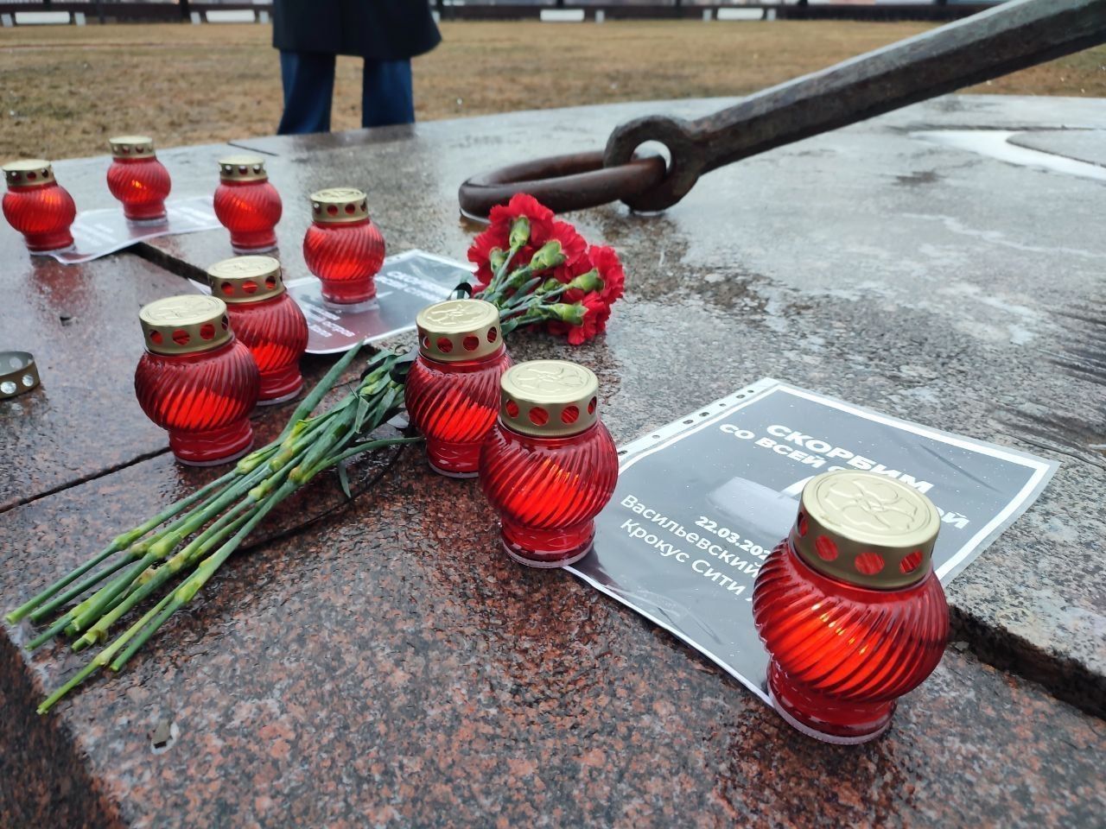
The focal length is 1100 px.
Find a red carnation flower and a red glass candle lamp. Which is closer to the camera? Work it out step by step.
Red carnation flower: at (505, 235), depth ≈ 92.1 cm
Red glass candle lamp: at (850, 606), depth ≈ 50.4 cm
Compare the depths: 50.4 < 92.1
Closer to the camera: red glass candle lamp
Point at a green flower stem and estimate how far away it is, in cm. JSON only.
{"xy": [201, 575], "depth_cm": 60.5}
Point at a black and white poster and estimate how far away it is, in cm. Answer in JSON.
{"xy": [754, 496], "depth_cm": 70.1}
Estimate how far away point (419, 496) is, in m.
0.724
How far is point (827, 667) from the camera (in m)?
0.511
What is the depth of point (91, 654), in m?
0.592
